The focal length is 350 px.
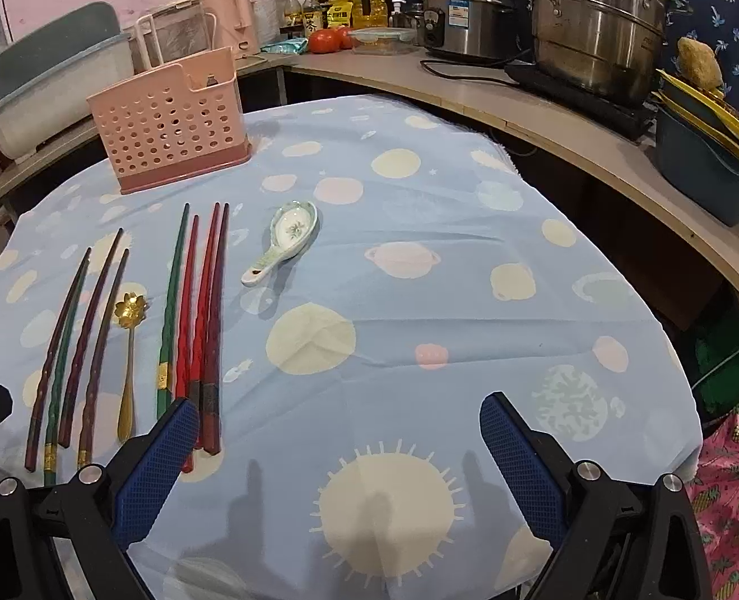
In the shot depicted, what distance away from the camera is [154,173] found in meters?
0.352

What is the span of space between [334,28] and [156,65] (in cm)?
54.8

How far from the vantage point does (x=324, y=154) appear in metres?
0.373

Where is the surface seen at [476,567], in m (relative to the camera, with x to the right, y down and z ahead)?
(0.051, 0.120, 0.117)

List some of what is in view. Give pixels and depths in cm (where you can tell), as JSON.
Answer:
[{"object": "gold flower-bowl spoon", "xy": [129, 352], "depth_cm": 19.5}, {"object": "curved wooden counter", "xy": [535, 111], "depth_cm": 44.2}, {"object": "pink perforated utensil holder", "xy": [171, 122], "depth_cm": 31.4}, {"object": "rice cooker", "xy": [468, 16]}, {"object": "white ceramic spoon", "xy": [283, 246], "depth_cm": 25.6}]

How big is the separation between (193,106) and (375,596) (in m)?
0.448

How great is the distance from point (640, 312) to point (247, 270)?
312 mm

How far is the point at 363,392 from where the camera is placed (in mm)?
179

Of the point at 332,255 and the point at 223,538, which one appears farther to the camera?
the point at 332,255

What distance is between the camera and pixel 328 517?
13.5cm

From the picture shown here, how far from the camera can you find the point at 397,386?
7.15 inches

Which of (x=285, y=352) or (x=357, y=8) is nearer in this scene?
(x=285, y=352)

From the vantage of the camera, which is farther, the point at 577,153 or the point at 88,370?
the point at 577,153

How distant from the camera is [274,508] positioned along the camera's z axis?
0.447 ft

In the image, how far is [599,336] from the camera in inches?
7.93

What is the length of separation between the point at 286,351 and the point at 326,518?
0.098 metres

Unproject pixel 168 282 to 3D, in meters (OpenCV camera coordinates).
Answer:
(-0.154, -0.014, 0.237)

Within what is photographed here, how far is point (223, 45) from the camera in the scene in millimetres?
693
